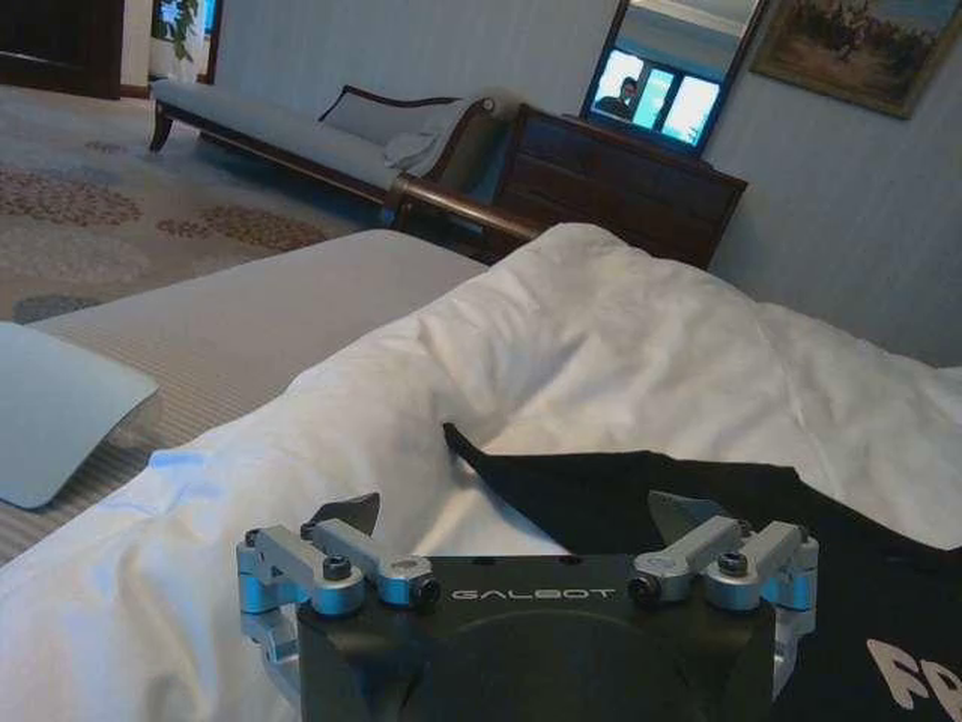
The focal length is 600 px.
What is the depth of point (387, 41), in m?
3.447
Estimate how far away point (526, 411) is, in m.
0.580
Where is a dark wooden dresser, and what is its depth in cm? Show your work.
Position in the image: (573, 169)
Endpoints: (508, 155), (725, 227)
Apparent span = √((725 − 508)² + (227 − 155)²) = 229 px
True span ≈ 112.2 cm
Distance from the camera = focal length × true span / apparent span = 600 × 112.2 / 229 = 294.0 cm
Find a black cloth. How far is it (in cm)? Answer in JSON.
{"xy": [890, 590], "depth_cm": 45.5}
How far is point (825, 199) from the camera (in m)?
3.127
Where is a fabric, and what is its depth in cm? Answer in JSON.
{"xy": [592, 345], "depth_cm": 73.0}
